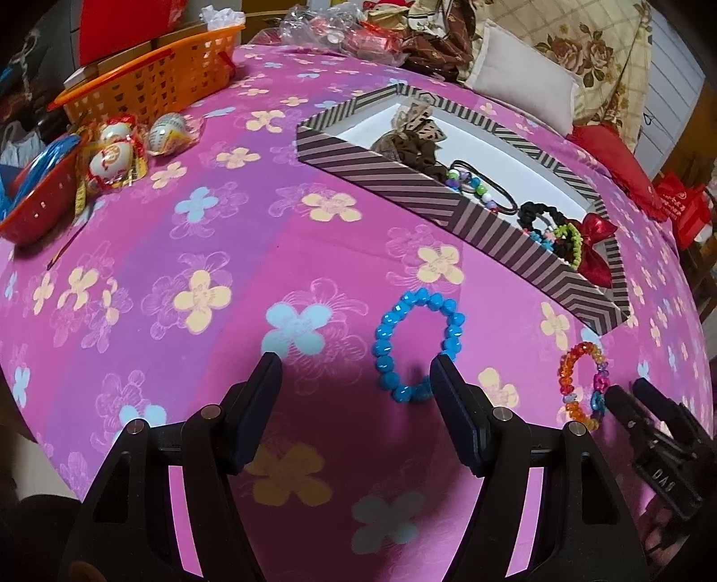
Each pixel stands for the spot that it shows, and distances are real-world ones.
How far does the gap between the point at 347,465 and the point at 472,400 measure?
0.237ft

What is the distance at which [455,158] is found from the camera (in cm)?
27.0

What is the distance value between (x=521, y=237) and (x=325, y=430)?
17.5cm

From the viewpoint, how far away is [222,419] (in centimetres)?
7.1

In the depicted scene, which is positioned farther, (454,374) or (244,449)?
(454,374)

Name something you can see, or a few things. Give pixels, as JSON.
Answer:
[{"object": "blue bead bracelet", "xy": [417, 343]}, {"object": "red bowl", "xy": [32, 211]}, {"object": "orange basket", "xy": [153, 85]}]

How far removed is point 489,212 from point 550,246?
0.293 ft

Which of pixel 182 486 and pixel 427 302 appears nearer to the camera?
pixel 182 486

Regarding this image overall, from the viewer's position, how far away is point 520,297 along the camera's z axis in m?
0.183

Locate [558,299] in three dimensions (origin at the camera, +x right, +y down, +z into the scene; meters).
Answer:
(0.168, 0.005, 0.183)

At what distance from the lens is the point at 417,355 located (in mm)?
150

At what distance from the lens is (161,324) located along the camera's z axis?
137mm

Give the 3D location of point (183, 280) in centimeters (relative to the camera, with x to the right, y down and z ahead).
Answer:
(-11.0, -0.9, 15.4)

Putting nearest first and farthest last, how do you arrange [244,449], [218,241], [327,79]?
[244,449] → [218,241] → [327,79]

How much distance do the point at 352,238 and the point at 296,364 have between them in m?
0.094

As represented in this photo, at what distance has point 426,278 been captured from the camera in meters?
0.180

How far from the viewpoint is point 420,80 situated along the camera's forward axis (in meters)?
0.476

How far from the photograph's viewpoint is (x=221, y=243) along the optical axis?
6.78 inches
